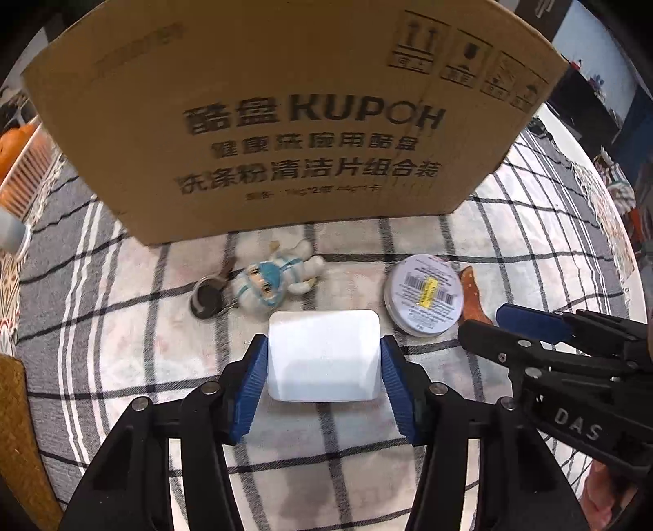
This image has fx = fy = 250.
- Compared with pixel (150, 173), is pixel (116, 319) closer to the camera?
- No.
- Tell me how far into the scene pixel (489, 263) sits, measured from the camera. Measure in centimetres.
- Approx. 16.9 cm.
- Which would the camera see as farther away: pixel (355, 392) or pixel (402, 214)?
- Pixel (402, 214).
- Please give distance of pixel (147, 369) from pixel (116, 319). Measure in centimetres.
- Approx. 4.5 cm.
